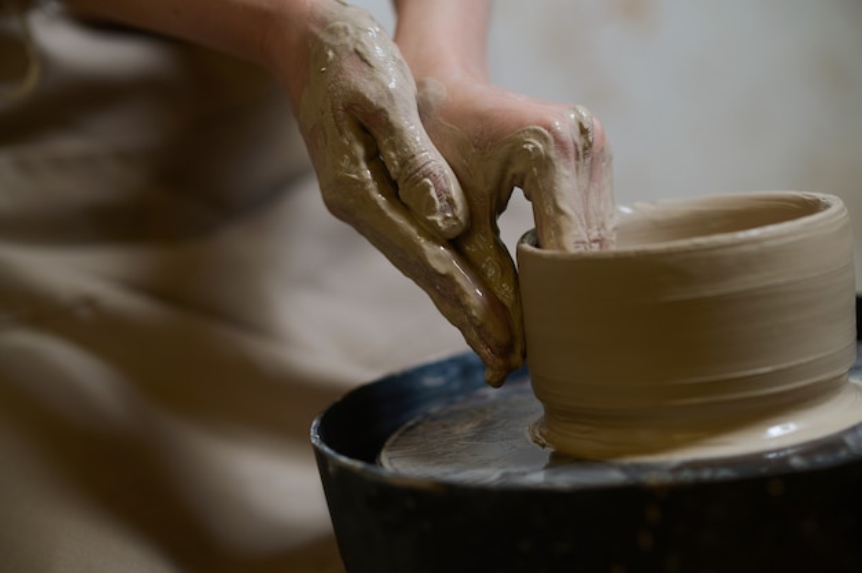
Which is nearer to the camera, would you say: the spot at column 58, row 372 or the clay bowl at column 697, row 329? the clay bowl at column 697, row 329
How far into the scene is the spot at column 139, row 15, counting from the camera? 0.956 m
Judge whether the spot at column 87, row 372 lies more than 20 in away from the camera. yep
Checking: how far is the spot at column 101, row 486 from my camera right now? 0.897 m
